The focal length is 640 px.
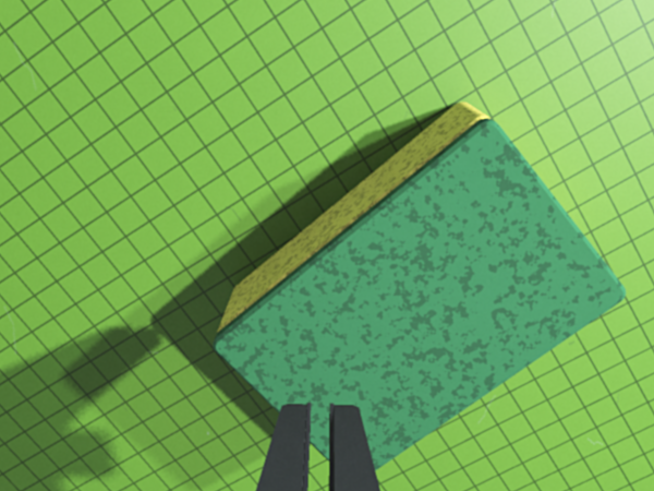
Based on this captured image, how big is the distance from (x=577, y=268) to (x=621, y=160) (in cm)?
5.0

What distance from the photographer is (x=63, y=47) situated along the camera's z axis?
184 millimetres

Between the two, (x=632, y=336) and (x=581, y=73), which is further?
(x=632, y=336)

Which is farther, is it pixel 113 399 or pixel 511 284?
pixel 113 399

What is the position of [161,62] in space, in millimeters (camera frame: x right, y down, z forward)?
(-48, -53, 185)

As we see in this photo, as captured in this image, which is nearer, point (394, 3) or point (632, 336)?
point (394, 3)

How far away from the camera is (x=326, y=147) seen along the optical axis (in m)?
0.192

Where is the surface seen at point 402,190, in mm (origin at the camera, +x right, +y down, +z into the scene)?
(19, -14, 157)

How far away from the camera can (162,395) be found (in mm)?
222

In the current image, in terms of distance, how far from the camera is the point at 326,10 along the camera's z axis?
0.587ft

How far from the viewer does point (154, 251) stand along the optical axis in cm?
20.4

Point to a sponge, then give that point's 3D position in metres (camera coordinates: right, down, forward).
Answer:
(418, 289), at (0.024, 0.011, 0.165)

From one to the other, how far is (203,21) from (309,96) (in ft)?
0.119

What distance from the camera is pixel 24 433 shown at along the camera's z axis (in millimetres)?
228

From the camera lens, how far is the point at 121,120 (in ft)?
0.625

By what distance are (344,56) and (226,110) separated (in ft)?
0.126

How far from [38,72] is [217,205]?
0.064 meters

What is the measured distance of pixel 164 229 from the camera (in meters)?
0.202
